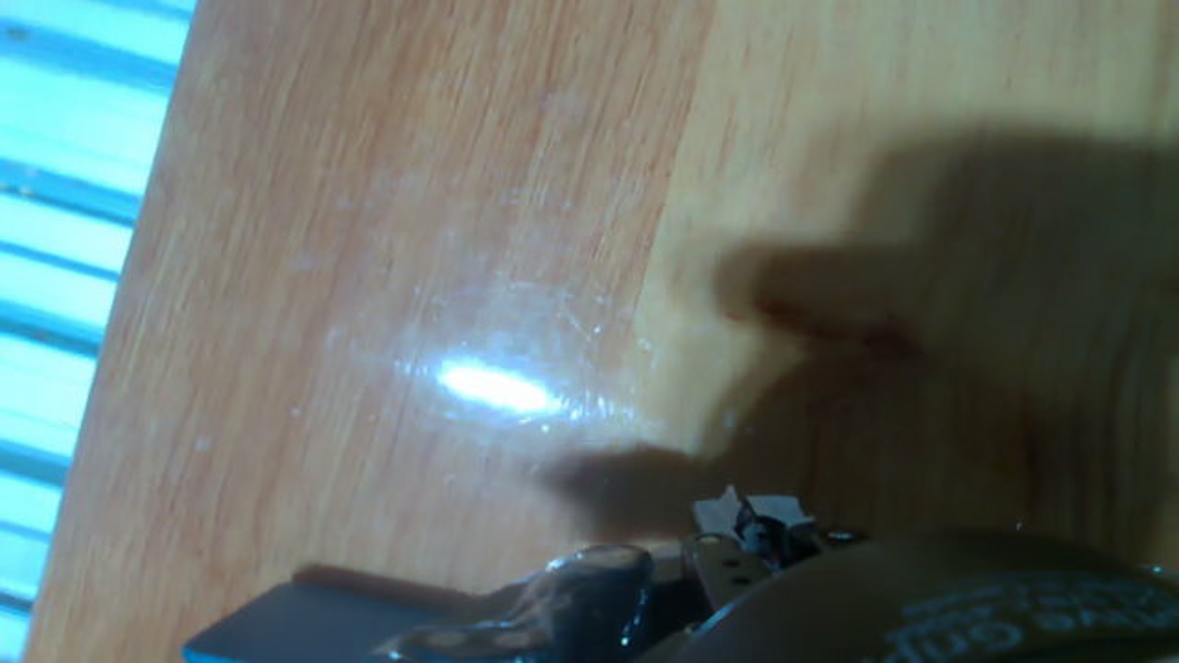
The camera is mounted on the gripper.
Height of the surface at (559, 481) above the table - 0.0 centimeters.
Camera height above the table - 27.1 centimeters.
